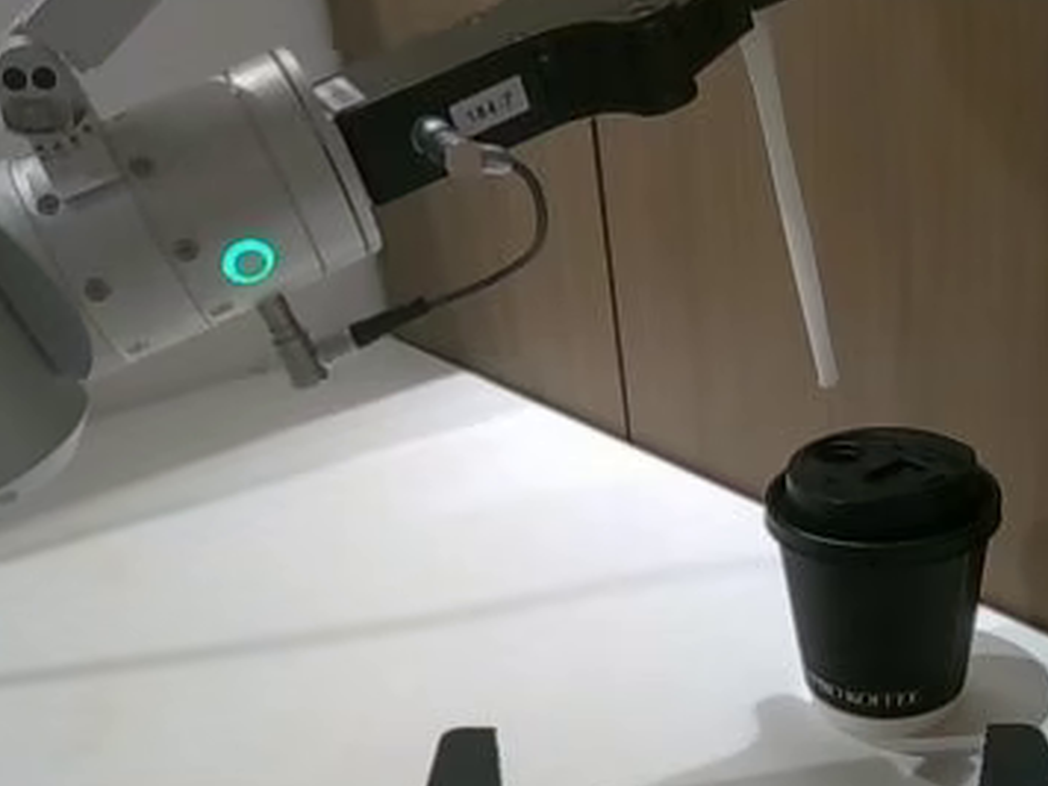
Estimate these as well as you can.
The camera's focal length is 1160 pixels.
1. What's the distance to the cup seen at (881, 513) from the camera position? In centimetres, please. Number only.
41.6
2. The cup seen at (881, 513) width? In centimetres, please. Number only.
7.5
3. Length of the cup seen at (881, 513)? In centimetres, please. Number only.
11.4
